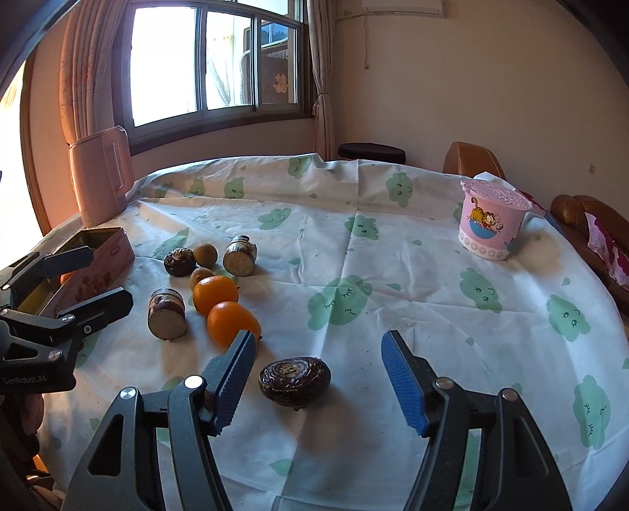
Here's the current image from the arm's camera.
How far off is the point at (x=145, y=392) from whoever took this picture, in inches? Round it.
Approx. 5 in
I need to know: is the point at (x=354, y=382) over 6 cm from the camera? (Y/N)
Y
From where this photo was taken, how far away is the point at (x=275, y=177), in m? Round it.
Approx. 0.39 m
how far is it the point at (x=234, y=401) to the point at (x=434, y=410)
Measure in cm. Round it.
Approx. 7 cm
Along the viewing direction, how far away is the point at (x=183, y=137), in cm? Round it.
Approx. 109 cm
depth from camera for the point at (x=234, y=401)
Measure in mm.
Approx. 75 mm
